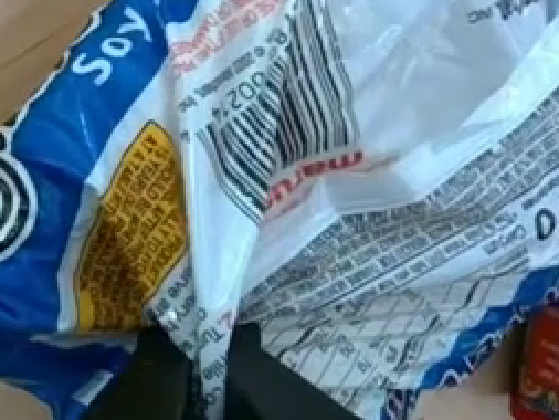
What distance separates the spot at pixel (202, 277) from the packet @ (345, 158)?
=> 2.8 cm.
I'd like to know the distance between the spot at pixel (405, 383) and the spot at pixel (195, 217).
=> 5.2 cm.
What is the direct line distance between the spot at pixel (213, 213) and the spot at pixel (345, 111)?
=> 2.5 cm.
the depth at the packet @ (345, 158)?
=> 10.3 cm.
